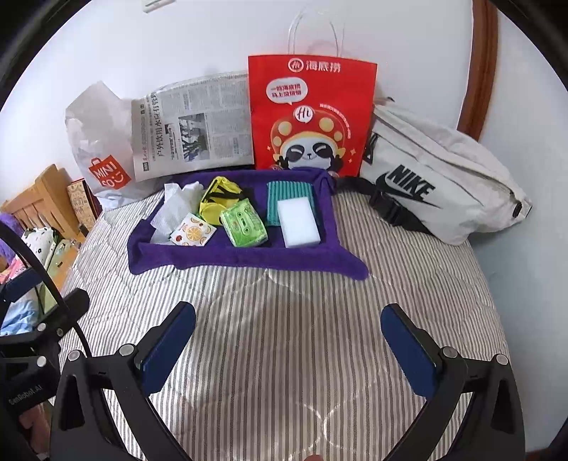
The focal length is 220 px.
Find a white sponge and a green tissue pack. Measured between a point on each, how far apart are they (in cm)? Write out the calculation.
White sponge: at (298, 225), depth ≈ 32.5 cm
Green tissue pack: at (245, 229), depth ≈ 32.6 cm
Offset across the image ≈ 8.1 cm
Depth offset = 32.6 - 32.5 = 0.1 cm
Total distance = sqrt(offset across the image^2 + depth offset^2) = sqrt(8.1^2 + 0.1^2) = 8.1 cm
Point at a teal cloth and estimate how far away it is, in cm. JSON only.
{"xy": [279, 189], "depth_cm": 41.0}
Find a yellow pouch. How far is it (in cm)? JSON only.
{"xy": [222, 194], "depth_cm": 38.6}
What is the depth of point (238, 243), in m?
0.320
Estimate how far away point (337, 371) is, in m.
0.222
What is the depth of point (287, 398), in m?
0.202
